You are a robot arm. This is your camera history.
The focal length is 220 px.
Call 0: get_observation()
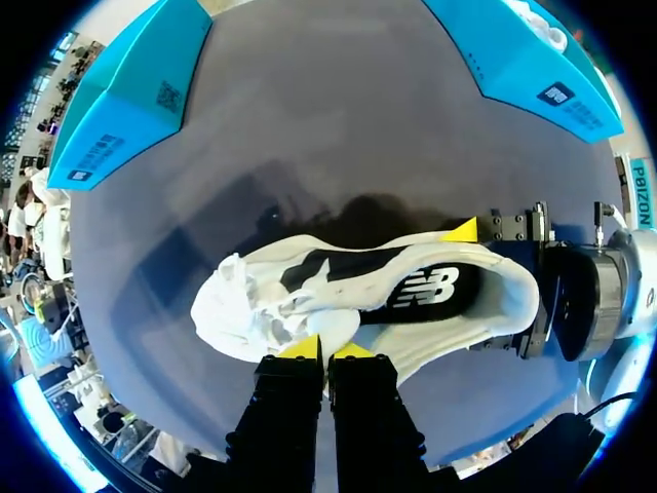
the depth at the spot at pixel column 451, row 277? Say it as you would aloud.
sixteen centimetres
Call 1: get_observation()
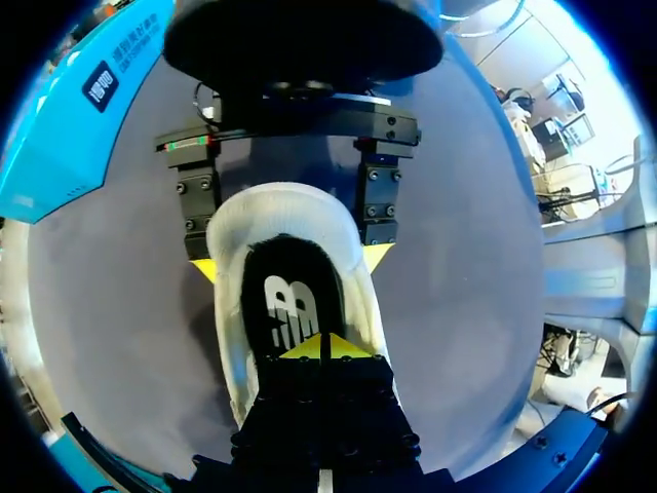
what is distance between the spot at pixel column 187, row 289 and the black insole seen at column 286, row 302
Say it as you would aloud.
ten centimetres
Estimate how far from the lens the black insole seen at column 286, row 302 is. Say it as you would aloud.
twelve centimetres
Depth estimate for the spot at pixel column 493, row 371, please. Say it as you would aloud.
twenty centimetres
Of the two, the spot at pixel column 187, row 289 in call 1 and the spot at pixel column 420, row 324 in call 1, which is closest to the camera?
the spot at pixel column 187, row 289 in call 1
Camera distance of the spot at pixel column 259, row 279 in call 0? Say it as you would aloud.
fourteen centimetres
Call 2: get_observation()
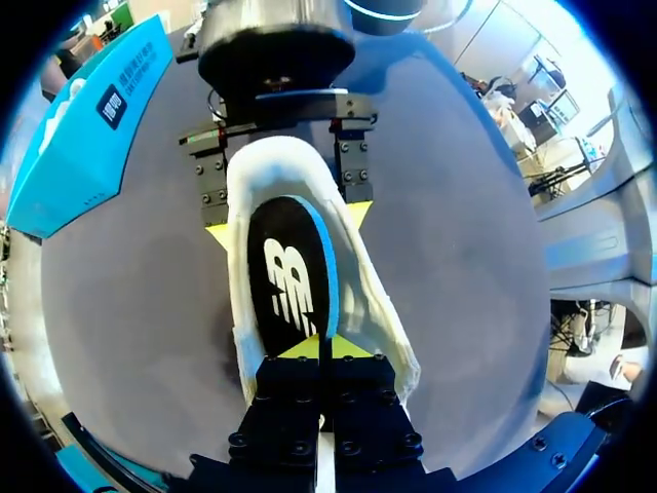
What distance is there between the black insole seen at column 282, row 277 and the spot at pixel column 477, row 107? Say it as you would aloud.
forty-seven centimetres
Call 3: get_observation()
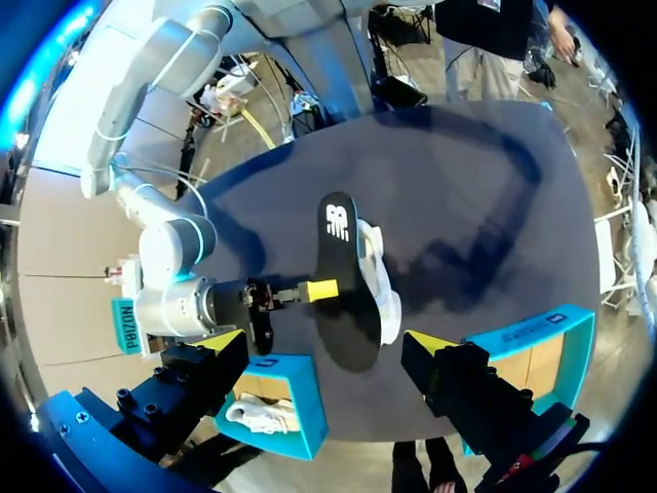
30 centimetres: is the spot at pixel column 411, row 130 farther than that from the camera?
yes
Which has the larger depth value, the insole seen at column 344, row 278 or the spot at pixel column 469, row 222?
the spot at pixel column 469, row 222
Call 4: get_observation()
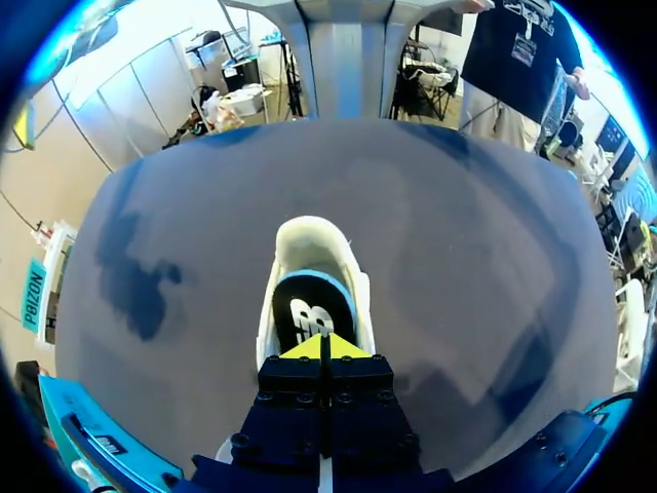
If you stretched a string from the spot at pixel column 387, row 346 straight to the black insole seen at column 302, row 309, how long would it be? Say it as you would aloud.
twelve centimetres
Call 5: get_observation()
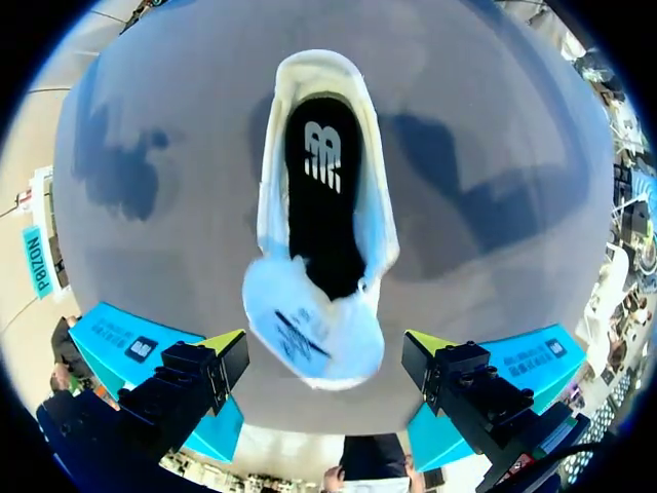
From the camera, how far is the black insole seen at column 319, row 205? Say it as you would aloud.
eighteen centimetres
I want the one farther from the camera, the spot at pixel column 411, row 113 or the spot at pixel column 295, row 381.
the spot at pixel column 295, row 381
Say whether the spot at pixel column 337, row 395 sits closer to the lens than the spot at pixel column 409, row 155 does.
no
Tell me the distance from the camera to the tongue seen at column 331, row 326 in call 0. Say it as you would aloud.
eleven centimetres
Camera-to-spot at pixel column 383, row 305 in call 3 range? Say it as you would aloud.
forty-two centimetres
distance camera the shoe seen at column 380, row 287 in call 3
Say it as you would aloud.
forty-one centimetres
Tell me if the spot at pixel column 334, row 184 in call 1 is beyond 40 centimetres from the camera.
no
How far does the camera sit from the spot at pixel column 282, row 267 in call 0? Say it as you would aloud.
fifteen centimetres
